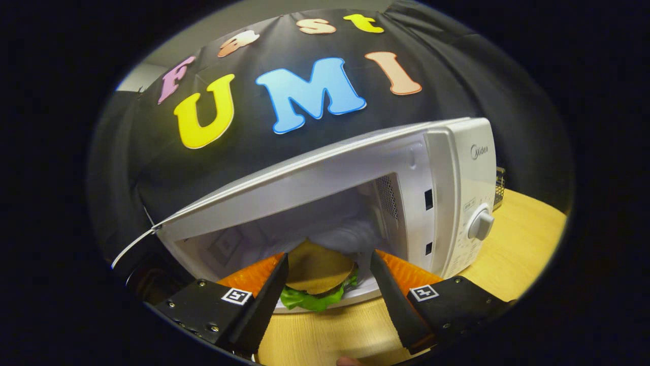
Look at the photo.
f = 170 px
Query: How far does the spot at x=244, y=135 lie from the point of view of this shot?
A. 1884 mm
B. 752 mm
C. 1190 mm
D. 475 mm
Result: D
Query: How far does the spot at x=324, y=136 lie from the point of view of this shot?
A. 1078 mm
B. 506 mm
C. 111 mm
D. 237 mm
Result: B
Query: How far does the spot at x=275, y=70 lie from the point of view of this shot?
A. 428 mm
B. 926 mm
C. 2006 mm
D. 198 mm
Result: A
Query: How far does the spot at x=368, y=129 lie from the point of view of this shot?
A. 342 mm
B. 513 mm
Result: B
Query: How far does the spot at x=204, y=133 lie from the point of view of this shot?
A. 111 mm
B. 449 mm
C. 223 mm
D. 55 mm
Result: B
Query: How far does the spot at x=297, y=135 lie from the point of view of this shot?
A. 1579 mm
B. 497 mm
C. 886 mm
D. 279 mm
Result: B
